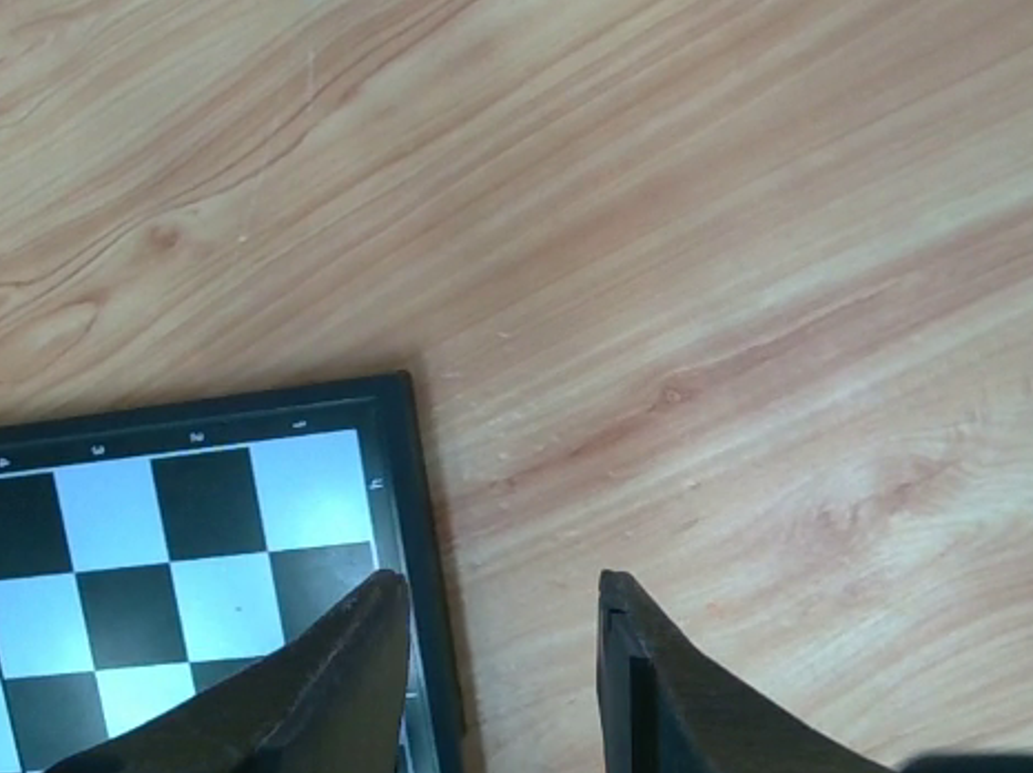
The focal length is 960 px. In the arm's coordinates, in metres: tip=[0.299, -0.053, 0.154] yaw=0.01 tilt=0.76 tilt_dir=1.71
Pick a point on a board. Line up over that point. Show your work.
Board: pixel (41, 572)
Spot straight below the gripper: (575, 480)
Offset right in the picture: about -0.163 m
Offset up in the picture: about -0.029 m
Picture right, in the arm's axes = (cos(yaw), sin(yaw)) = (cos(0.01), sin(0.01)) = (1.000, 0.010)
Picture up, in the arm's axes = (-sin(yaw), cos(yaw)) = (-0.010, 1.000)
Move = offset right * picture right + offset up * picture up = -0.163 * (1.000, 0.010) + (-0.029) * (-0.010, 1.000) = (-0.163, -0.031) m
Target = tip + move = (0.299, -0.053) + (-0.163, -0.031) = (0.136, -0.084) m
Distance to move = sqrt((-0.163)^2 + (-0.031)^2) = 0.166 m
Lined up to begin with (within 0.02 m)? 0.166 >= 0.02, so no
